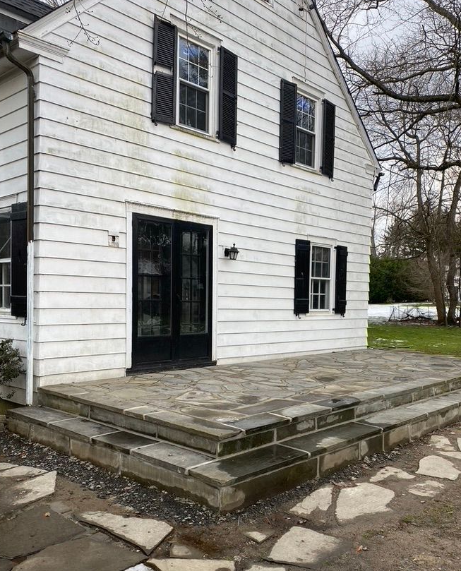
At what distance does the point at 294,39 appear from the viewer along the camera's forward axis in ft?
28.9

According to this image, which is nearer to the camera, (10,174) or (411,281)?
(10,174)

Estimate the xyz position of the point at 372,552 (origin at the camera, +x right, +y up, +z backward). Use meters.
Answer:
(0.81, -1.53, -2.94)

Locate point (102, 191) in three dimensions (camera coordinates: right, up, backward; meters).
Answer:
(-1.51, 1.10, -6.03)

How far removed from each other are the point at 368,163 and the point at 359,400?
6753 mm

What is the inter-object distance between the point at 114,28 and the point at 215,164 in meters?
2.19

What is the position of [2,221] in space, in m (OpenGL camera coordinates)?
(-2.73, 0.76, -6.17)

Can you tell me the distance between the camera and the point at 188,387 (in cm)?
570

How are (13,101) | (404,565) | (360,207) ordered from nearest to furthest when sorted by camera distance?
(404,565) < (13,101) < (360,207)

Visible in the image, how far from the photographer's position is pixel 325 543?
3038 millimetres

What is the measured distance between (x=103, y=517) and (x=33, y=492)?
743 mm

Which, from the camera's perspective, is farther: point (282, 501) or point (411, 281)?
point (411, 281)

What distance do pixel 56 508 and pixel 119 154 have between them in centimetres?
413

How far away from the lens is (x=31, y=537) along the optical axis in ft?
10.1

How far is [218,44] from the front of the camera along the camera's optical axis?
7.41 m

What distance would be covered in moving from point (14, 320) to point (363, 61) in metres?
10.3

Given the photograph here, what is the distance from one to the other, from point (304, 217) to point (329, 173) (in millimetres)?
1107

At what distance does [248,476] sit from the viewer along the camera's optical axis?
11.4ft

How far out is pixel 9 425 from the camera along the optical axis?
5229 mm

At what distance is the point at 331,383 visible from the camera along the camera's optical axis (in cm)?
615

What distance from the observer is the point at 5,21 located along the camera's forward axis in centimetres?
668

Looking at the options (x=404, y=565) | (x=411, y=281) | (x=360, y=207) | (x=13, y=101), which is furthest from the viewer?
(x=411, y=281)

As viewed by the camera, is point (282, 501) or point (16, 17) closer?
point (282, 501)
